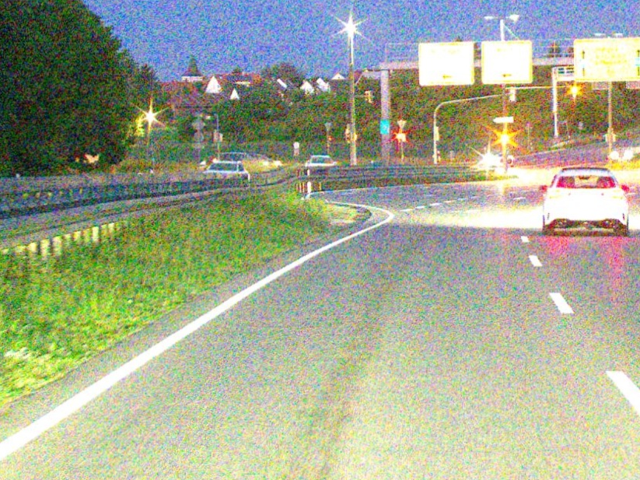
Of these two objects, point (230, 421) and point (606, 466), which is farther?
point (230, 421)

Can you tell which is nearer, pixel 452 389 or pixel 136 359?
pixel 452 389

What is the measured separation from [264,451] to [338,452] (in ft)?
1.33

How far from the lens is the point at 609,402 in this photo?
56.0 feet

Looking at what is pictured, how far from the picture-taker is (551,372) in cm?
1953

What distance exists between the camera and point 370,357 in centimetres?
2063

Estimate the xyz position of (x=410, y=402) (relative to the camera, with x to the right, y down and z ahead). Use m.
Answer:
(0.57, 1.03, 16.97)

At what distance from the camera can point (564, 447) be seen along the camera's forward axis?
1433cm

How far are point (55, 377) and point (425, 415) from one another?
11.4ft

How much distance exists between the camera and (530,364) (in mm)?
20009

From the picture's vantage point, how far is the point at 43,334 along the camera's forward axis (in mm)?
22384

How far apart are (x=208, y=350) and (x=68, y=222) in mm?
10517

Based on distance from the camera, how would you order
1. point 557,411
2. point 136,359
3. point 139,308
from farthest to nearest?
point 139,308 → point 136,359 → point 557,411

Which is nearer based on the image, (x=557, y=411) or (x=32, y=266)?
(x=557, y=411)

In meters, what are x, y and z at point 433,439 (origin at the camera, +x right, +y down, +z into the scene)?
(0.63, 1.10, 14.80)

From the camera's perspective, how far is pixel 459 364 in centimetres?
1997

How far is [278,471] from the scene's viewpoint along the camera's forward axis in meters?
13.3

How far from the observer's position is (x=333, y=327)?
2441 centimetres

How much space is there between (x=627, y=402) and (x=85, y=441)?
4.13m

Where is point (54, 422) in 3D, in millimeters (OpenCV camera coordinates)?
(-1540, 1053, 15547)

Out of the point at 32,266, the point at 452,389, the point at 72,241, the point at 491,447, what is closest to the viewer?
the point at 491,447

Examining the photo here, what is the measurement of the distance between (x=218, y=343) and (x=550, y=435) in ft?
25.1

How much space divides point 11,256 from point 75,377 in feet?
35.6
